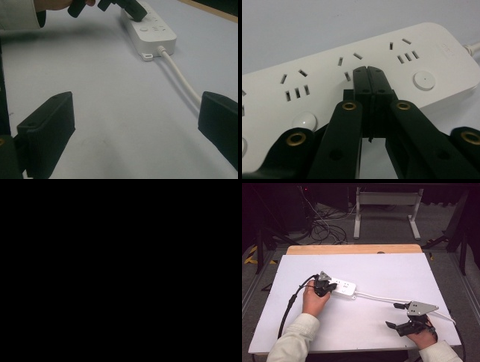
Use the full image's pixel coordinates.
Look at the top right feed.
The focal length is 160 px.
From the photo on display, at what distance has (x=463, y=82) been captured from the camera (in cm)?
11.3

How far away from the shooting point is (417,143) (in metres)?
0.057

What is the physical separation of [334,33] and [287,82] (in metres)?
0.088

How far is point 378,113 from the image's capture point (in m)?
0.083

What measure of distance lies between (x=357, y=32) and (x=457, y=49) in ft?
0.321

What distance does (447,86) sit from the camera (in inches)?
4.40

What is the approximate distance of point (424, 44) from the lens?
129 millimetres

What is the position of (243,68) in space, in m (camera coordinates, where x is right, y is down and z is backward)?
(-0.114, -0.021, -0.151)

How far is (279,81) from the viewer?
11.0 centimetres

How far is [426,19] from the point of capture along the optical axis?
189 mm

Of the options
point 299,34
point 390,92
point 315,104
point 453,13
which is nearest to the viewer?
point 390,92

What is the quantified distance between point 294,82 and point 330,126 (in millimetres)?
60

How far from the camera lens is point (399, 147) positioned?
0.070 m

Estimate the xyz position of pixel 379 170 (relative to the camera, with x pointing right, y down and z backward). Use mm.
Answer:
(13, 57, -113)

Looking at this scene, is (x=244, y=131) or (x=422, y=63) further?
(x=422, y=63)

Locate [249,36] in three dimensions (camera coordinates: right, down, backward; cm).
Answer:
(-12.3, -5.8, -17.0)

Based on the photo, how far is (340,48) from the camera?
0.125 m

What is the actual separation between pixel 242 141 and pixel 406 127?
0.091 meters

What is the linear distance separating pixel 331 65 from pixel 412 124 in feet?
0.244

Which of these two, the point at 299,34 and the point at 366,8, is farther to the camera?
the point at 366,8

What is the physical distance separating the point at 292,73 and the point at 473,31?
0.640ft

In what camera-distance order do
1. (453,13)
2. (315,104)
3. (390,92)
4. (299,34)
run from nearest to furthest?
(390,92) → (315,104) → (299,34) → (453,13)

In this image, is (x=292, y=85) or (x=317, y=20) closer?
(x=292, y=85)
